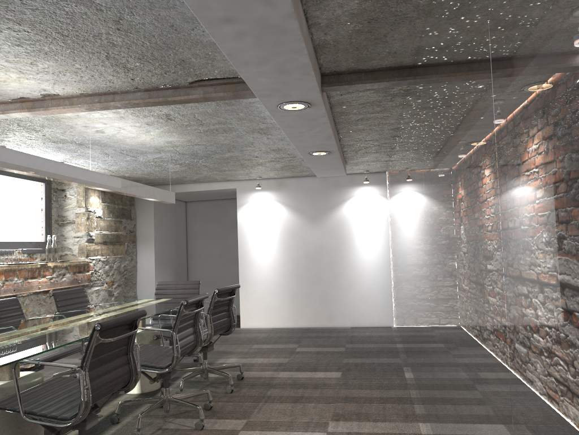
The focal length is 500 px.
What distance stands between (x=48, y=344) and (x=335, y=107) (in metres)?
2.40

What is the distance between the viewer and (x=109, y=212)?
6.81 meters

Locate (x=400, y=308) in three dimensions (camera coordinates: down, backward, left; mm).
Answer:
(935, -5164, -1144)

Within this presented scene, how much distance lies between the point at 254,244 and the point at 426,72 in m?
5.19

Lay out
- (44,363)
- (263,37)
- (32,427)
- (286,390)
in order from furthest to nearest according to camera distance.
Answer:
(286,390)
(32,427)
(44,363)
(263,37)

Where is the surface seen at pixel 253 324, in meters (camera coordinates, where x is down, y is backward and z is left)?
(1.54, -7.23, 0.52)

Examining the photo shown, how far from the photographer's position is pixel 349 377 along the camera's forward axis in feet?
14.3

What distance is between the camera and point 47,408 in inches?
92.0

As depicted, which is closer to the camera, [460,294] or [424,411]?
[460,294]

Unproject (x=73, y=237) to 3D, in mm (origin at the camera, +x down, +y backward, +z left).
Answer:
(243, -6248, 2695)

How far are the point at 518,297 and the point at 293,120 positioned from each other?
2601 millimetres

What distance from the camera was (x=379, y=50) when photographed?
2613mm

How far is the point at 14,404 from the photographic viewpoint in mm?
2329

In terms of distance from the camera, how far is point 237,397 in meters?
3.88

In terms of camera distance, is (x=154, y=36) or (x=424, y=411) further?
(x=424, y=411)

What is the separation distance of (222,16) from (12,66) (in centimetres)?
145

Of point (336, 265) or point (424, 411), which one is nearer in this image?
point (424, 411)

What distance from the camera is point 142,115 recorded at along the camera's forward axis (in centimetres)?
369

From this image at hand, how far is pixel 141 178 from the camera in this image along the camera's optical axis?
268 inches

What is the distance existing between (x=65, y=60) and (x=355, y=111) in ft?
6.73

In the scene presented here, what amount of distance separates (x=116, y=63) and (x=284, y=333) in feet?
15.6

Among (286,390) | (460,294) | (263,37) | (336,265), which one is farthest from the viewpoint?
(336,265)

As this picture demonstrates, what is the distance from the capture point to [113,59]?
8.54 feet
